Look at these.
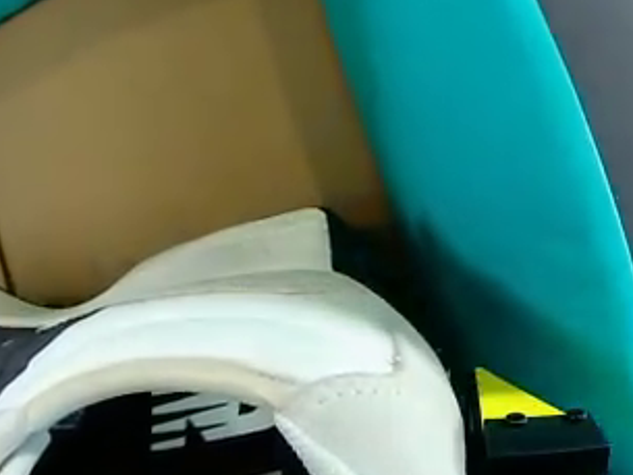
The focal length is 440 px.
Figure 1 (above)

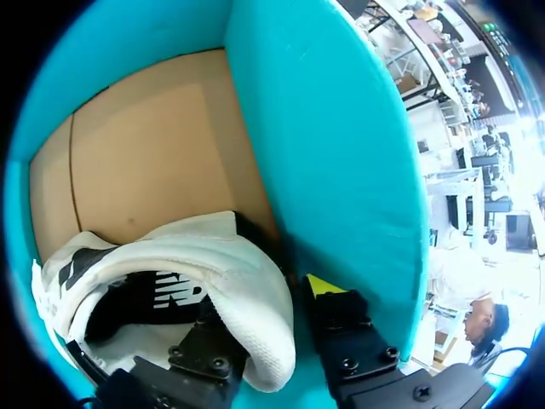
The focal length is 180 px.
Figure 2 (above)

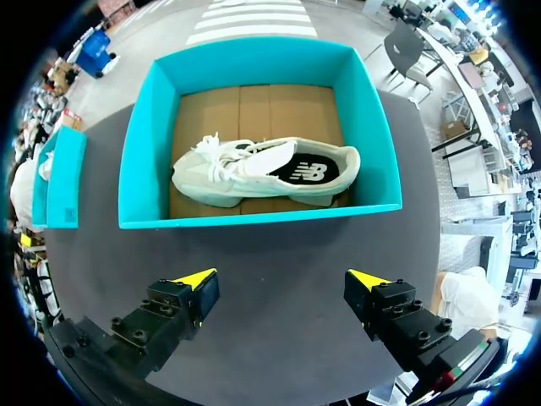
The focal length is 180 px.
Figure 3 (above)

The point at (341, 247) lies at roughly 32.5cm from the camera.
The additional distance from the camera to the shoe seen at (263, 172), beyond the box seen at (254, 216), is 2.8cm.
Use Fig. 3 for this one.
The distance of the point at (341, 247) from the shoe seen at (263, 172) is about 21.6cm.
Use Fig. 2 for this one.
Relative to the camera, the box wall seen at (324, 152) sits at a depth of 7.3cm.
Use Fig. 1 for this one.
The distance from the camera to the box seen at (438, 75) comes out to 11.6cm.
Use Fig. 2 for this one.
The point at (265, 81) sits 9.2cm from the camera.
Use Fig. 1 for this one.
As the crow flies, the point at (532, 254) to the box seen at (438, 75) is 5.8cm.
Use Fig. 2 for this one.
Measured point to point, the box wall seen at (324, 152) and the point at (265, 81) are 6.6cm apart.
